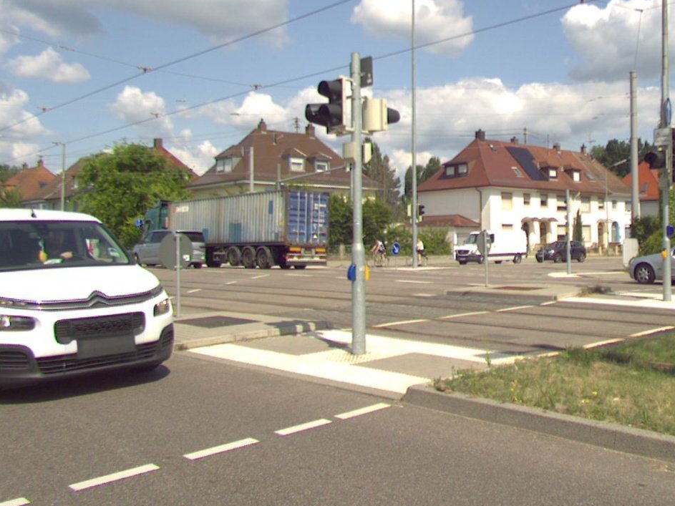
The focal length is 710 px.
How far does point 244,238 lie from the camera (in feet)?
120

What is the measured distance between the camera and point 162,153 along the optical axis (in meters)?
78.3

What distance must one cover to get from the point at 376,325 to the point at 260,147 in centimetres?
5263

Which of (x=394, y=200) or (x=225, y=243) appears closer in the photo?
(x=225, y=243)

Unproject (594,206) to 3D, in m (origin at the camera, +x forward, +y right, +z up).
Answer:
(71.26, 26.74, 4.65)

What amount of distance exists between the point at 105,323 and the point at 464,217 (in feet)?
191

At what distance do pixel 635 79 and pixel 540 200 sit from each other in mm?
33818

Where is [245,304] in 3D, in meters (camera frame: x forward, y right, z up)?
(16.04, -1.94, -1.06)

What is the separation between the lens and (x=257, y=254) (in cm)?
3566

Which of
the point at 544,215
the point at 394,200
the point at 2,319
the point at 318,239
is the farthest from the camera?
the point at 544,215

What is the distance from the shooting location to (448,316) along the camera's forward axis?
12.5 meters

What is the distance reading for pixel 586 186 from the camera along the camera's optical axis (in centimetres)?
7154

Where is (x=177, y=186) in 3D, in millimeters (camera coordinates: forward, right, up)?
(72138, -15123, 6324)

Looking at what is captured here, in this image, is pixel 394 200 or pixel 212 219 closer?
pixel 212 219

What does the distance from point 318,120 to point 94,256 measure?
3.02 m

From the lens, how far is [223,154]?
207ft

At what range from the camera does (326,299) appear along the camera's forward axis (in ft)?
55.6

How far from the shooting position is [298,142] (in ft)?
216

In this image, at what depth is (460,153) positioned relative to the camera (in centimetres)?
6765

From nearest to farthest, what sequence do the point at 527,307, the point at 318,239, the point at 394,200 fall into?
the point at 527,307, the point at 318,239, the point at 394,200

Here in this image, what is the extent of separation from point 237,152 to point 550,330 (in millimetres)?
54429

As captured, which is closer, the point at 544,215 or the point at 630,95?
the point at 630,95

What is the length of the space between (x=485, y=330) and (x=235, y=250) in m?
28.4
